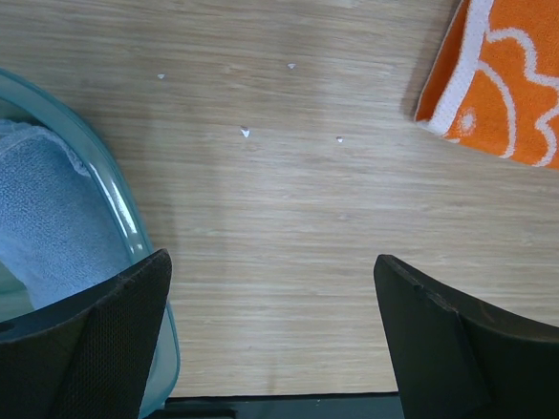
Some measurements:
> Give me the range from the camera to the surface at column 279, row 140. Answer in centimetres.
26.0 cm
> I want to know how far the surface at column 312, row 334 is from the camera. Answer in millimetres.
345 mm
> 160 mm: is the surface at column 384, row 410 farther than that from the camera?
yes
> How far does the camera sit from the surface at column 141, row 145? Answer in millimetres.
252 mm
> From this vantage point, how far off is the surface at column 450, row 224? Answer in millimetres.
305 mm
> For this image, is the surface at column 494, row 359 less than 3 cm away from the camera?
no
